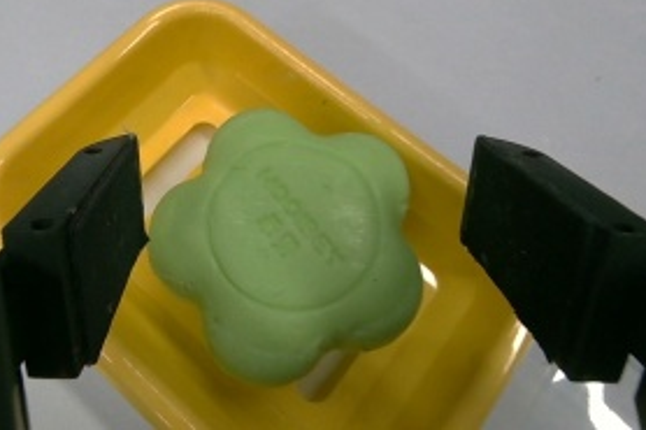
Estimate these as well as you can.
How far from the green soap at (286, 261) is the yellow dish at (52, 145)?
[A] 72 millimetres
[B] 640 millimetres
[C] 149 millimetres
[D] 308 millimetres
Answer:
[A]
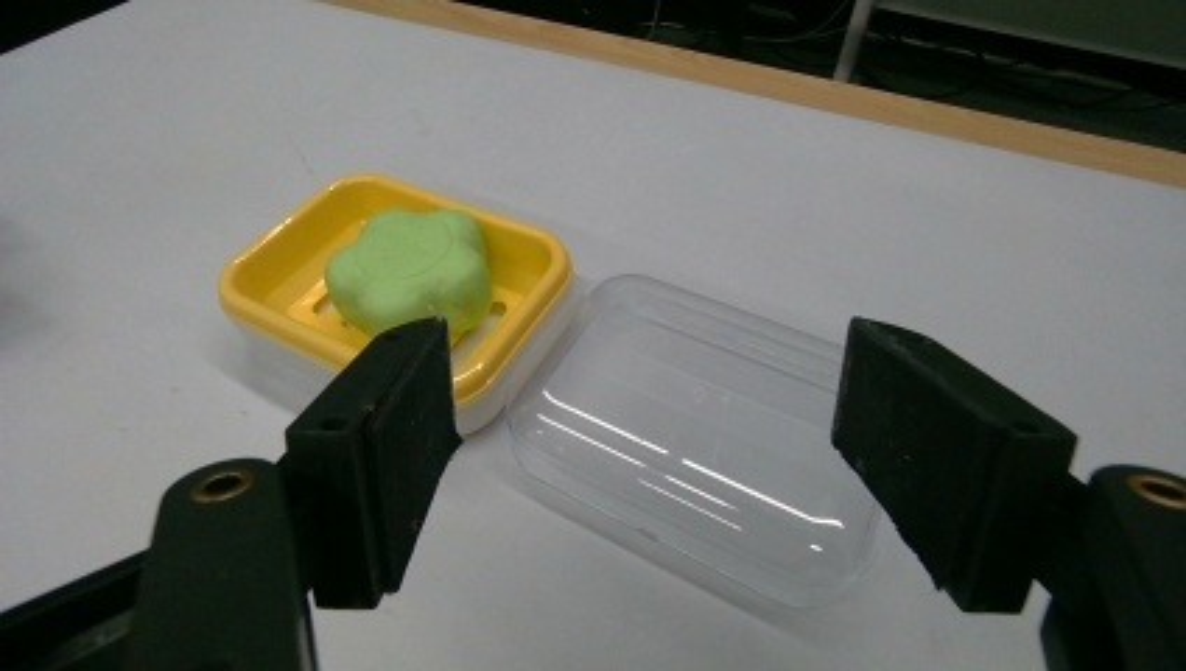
How far from the lid at (700, 431) is the soap dish at (281, 275)?
[A] 192 millimetres
[B] 105 millimetres
[C] 58 millimetres
[D] 32 millimetres
Answer:
[A]
